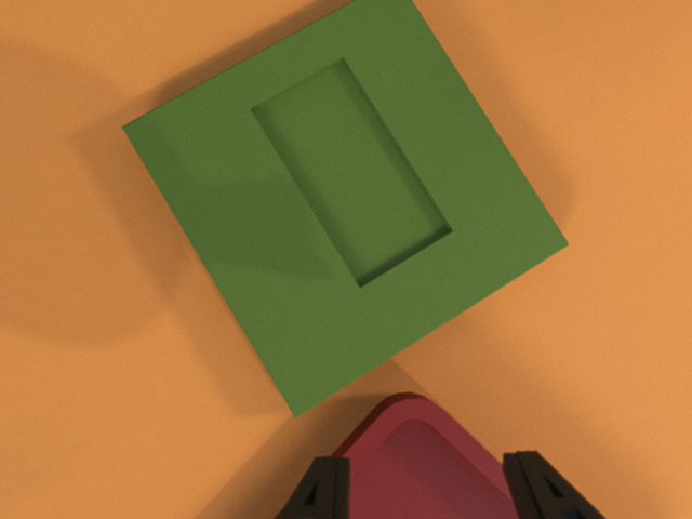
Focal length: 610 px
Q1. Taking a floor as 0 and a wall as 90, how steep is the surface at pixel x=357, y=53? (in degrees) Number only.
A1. 0

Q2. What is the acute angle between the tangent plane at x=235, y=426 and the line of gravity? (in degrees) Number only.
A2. 90

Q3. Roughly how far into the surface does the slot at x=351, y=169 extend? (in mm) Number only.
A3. 3

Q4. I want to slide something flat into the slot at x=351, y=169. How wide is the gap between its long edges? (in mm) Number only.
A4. 33

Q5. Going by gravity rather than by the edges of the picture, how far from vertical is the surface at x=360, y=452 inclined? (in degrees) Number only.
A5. 90

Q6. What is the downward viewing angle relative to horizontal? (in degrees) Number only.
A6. 83

